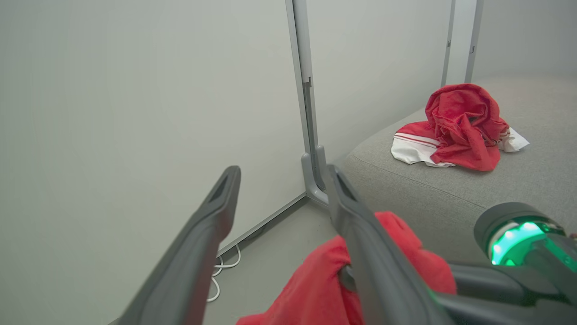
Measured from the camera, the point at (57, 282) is forty-six centimetres away.
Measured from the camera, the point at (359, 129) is one hundred one centimetres away.
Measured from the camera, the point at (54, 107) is thirty-nine centimetres away.
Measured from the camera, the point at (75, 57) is thirty-nine centimetres away.
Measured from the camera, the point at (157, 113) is fifty centimetres away.
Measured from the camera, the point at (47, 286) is forty-four centimetres away.
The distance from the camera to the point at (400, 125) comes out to sixty-six centimetres.
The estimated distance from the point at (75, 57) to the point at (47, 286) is forty-nine centimetres.
